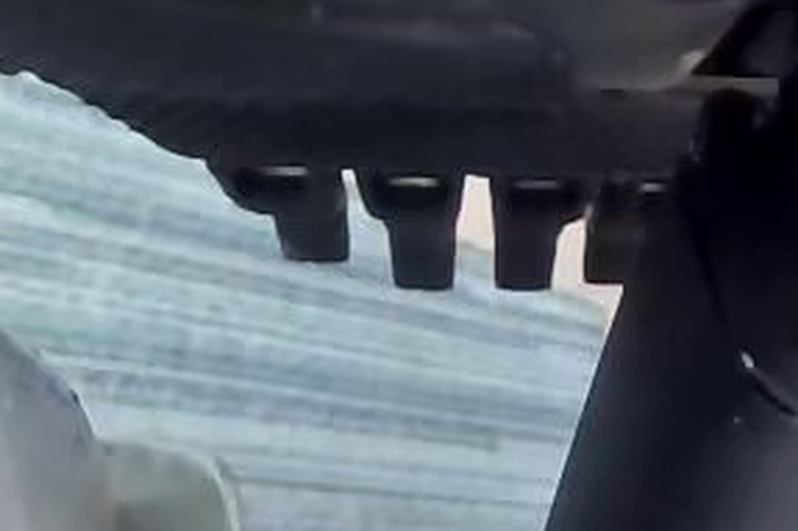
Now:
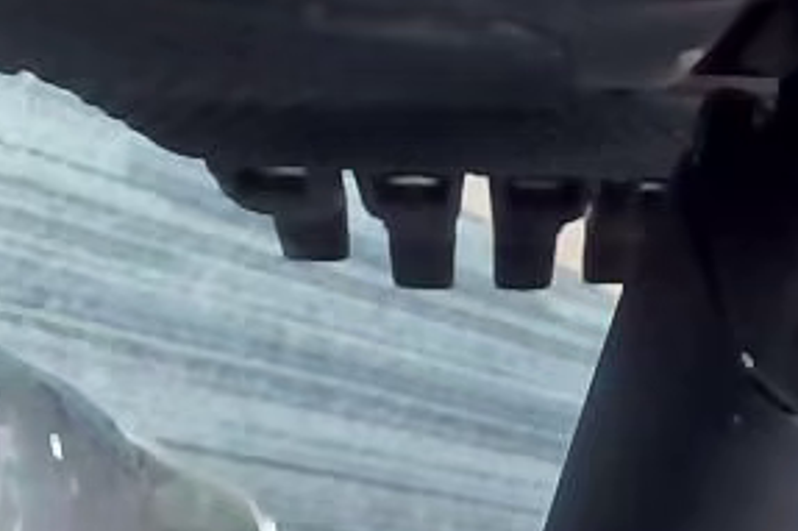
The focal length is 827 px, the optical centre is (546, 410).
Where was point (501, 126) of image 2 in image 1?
on the gripper
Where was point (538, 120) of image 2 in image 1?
on the gripper
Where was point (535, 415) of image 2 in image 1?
[466, 403]
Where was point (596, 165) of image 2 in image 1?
on the gripper
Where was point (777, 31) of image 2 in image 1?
on the gripper
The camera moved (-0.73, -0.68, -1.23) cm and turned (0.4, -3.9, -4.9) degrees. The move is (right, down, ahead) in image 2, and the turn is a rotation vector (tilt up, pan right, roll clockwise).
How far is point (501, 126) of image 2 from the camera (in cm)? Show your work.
Match in image 1: it moves with the camera, so can't triangulate
Estimated depth ≈ 8.3 cm
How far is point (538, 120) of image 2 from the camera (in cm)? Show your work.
Match in image 1: it moves with the camera, so can't triangulate
Estimated depth ≈ 8.1 cm
